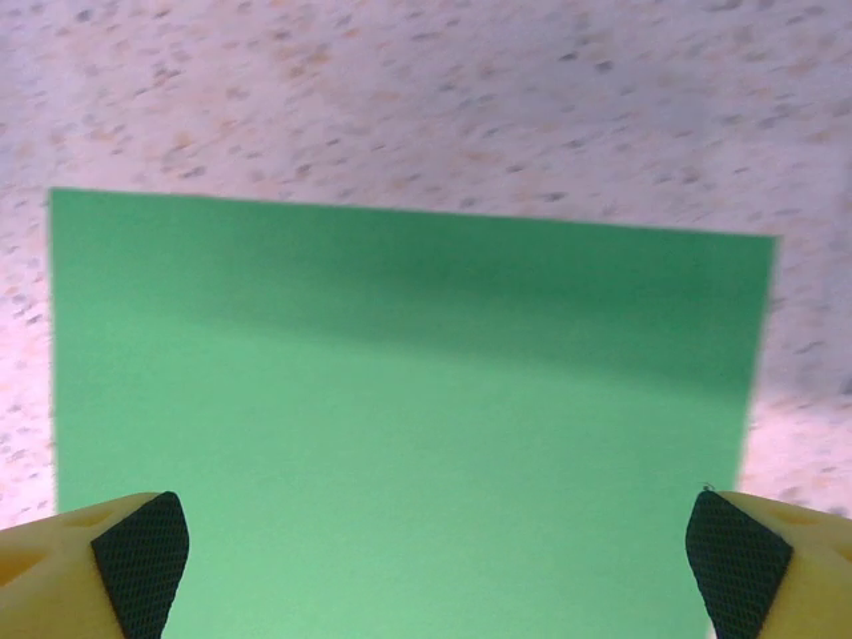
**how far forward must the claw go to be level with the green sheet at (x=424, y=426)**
45 mm

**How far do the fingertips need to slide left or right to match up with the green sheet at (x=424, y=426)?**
Left by 3 mm

